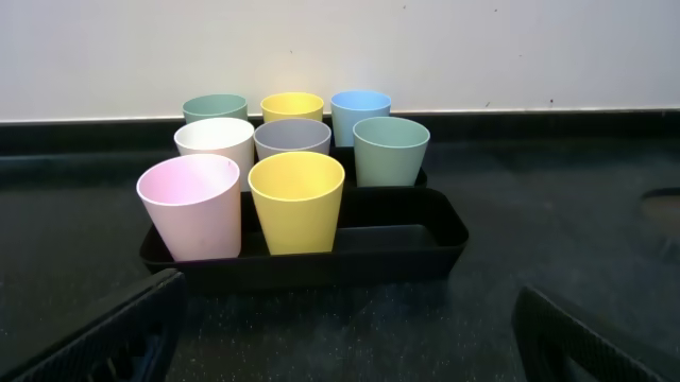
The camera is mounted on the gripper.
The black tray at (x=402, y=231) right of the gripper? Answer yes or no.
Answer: Yes.
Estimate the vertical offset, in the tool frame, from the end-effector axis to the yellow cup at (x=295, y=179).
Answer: 49 mm down.
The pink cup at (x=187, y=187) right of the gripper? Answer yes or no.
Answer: No.
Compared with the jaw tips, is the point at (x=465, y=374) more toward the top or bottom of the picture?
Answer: Bottom.
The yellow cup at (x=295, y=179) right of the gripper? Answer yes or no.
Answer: No.
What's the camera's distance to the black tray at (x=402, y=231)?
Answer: 347 mm.
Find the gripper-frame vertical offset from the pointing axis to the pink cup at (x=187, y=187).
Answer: 52 mm down.
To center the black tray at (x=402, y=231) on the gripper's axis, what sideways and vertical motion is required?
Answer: 55 mm right, then 116 mm down.
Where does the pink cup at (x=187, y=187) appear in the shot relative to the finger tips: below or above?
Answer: Above.
